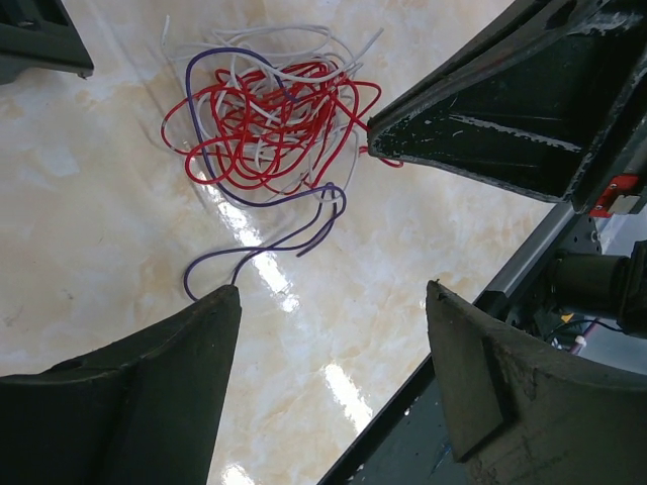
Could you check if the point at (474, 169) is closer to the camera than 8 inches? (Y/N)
Y

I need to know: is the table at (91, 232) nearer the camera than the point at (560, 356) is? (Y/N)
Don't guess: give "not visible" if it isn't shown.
N

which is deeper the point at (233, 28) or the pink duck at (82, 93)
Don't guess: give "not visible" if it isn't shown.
not visible

